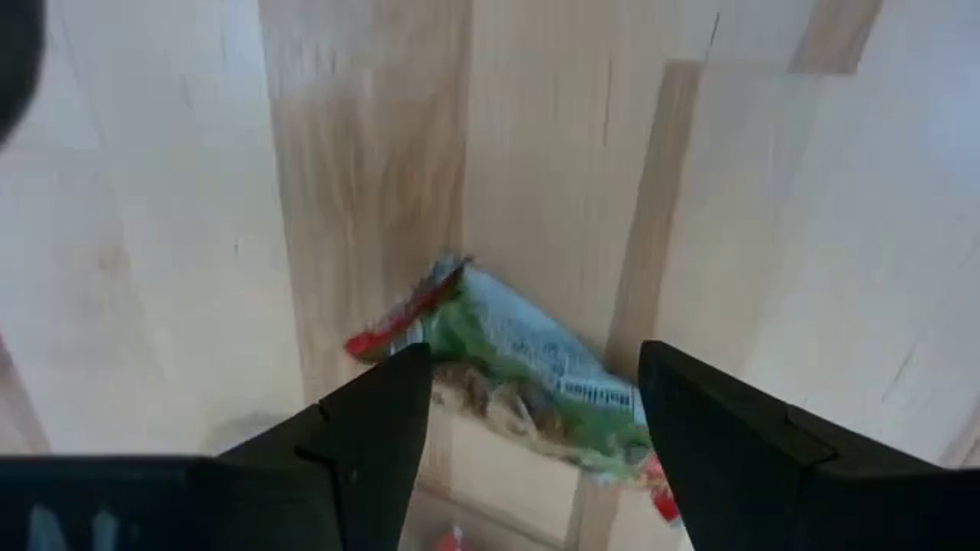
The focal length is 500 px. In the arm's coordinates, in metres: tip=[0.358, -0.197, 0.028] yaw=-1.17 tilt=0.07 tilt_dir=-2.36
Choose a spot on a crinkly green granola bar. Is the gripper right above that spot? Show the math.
Crinkly green granola bar: at (521, 368)
Where the gripper would land: (529, 314)
Offset right in the picture ≈ -0.003 m
Offset up in the picture ≈ -0.012 m
Picture right, in the arm's axes = (cos(yaw), sin(yaw)) = (cos(-1.17), sin(-1.17)) = (0.390, -0.921)
Picture up, in the arm's axes = (-sin(yaw), cos(yaw)) = (0.921, 0.390)
Move = offset right × picture right + offset up × picture up = -0.003 × (0.390, -0.921) + (-0.012) × (0.921, 0.390) = (-0.012, -0.002) m
Goal = tip + move = (0.358, -0.197) + (-0.012, -0.002) = (0.346, -0.199) m
Length of the move = √((-0.012)² + (-0.002)²) = 0.012 m
Lined up (within 0.02 m)? 0.012 < 0.02, so yes
